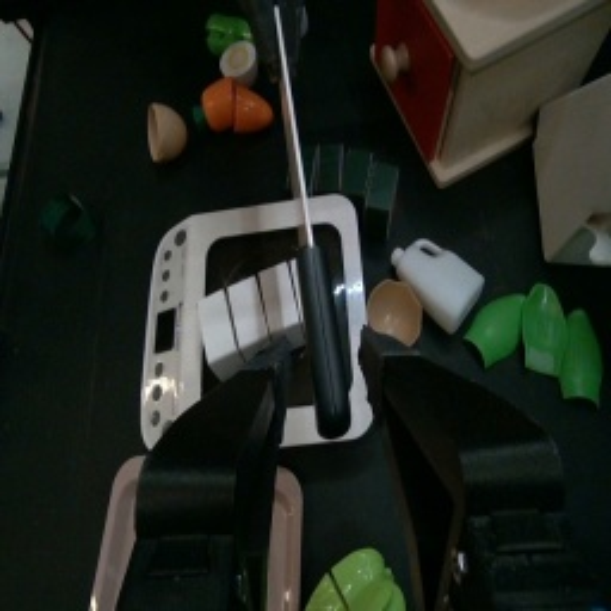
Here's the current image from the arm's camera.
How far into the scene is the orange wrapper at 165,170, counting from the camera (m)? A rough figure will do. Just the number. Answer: no orange wrapper visible
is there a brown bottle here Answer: no
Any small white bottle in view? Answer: yes
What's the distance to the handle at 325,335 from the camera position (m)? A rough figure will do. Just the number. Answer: 0.15
